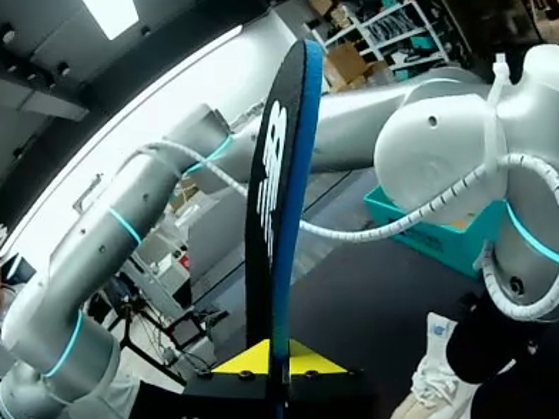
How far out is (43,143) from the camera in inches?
148.18

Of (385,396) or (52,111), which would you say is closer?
(385,396)

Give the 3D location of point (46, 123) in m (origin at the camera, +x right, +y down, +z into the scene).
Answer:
(-3.813, -1.504, 3.686)

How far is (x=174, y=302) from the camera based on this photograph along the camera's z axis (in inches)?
81.81

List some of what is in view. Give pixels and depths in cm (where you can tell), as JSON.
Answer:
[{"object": "insole", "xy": [274, 238]}, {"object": "shoe", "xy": [437, 399], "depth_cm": 29.2}]

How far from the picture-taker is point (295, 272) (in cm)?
101.4

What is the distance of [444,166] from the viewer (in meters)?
0.18

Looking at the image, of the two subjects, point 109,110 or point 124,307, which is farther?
point 109,110

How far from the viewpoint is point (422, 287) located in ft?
2.03

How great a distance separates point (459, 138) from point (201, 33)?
507.9 cm

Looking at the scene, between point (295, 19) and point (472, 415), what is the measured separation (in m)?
5.46

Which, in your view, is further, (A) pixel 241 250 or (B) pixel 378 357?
(A) pixel 241 250

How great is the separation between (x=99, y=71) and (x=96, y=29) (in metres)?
1.18

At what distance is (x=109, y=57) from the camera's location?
3640 mm

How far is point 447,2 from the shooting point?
2234 millimetres

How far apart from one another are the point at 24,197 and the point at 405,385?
224.43 inches

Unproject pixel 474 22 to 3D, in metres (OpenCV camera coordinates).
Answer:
(2.270, -2.276, 2.467)

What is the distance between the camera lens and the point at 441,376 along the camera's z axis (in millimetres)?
300
